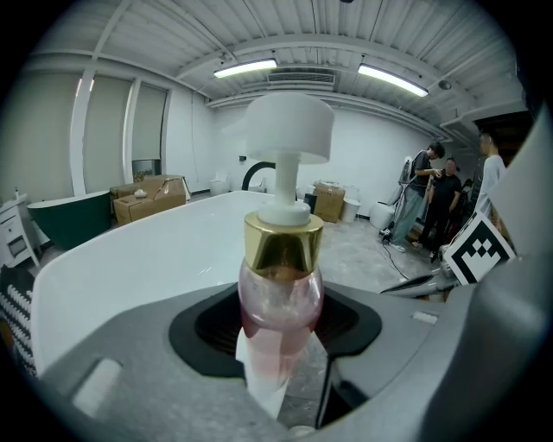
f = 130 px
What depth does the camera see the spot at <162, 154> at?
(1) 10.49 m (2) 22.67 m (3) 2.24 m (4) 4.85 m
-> (3) 2.24 m
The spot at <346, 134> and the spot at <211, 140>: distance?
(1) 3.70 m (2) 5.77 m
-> (1) 3.70 m
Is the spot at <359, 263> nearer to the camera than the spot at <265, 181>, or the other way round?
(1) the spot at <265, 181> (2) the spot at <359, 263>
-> (2) the spot at <359, 263>
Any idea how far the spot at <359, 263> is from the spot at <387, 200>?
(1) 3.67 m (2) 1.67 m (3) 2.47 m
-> (3) 2.47 m
